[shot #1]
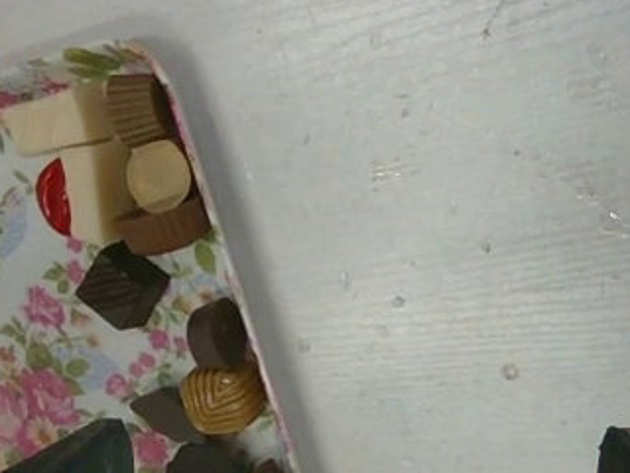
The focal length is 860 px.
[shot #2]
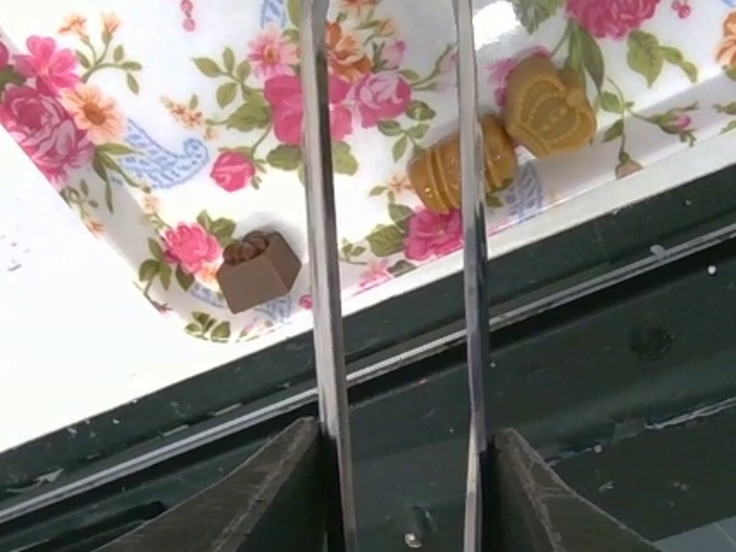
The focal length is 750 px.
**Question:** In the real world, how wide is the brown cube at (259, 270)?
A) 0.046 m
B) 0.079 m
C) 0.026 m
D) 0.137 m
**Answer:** C) 0.026 m

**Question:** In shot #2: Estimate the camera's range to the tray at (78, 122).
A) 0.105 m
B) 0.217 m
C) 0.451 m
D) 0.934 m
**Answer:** B) 0.217 m

